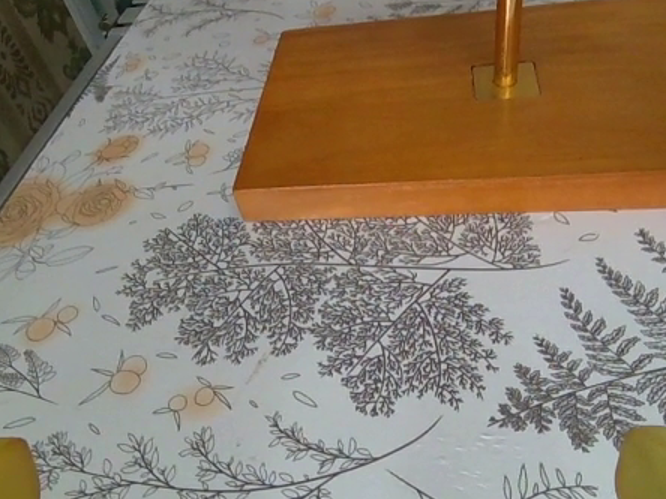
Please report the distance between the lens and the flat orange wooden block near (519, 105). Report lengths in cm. 23 cm
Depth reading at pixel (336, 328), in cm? 20 cm
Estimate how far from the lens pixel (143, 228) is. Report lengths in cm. 25 cm
